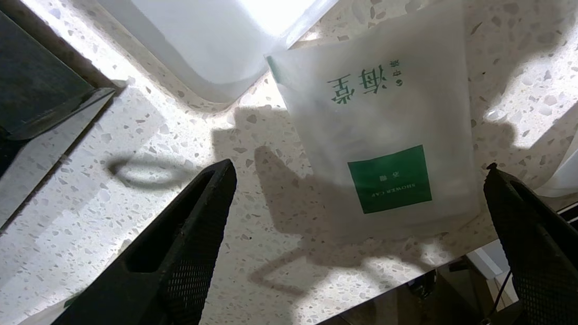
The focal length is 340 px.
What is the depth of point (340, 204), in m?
0.150
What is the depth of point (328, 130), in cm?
12.8
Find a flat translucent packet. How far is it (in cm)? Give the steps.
Location: (385, 131)
Edges: (307, 155), (469, 106)
Span in the image = √((469 − 307)² + (155 − 106)²) = 169 px
Actual span ≈ 6.4 cm
Depth = focal length × actual span / span in the image = 340 × 6.4 / 169 = 12.9 cm
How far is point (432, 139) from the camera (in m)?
0.127
